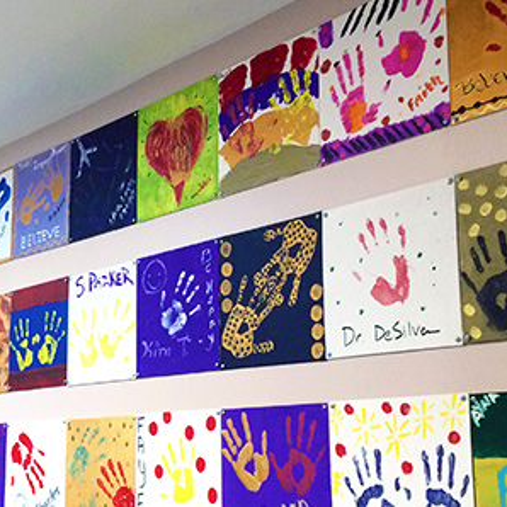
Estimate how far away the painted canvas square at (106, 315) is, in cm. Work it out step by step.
Opposite edges: (102, 268), (101, 382)
True span: about 28.8 cm
Apparent span = sqrt((102 - 101)^2 + (382 - 268)^2) = 114 px
Focal length: about 900 px
Depth = focal length * true span / apparent span = 900 * 28.8 / 114 = 227.4 cm
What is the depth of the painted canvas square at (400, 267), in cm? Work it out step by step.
Opposite edges: (399, 190), (398, 352)
True span: about 29.2 cm
Apparent span = sqrt((399 - 398)^2 + (352 - 190)^2) = 162 px
Depth = focal length * true span / apparent span = 900 * 29.2 / 162 = 162.2 cm
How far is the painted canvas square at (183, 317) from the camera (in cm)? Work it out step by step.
Opposite edges: (178, 249), (177, 374)
True span: about 28.9 cm
Apparent span = sqrt((178 - 177)^2 + (374 - 249)^2) = 125 px
Depth = focal length * true span / apparent span = 900 * 28.9 / 125 = 208.1 cm
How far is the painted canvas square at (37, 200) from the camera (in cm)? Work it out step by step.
Opposite edges: (42, 152), (39, 252)
True span: about 28.5 cm
Apparent span = sqrt((42 - 39)^2 + (252 - 152)^2) = 100 px
Depth = focal length * true span / apparent span = 900 * 28.5 / 100 = 256.5 cm
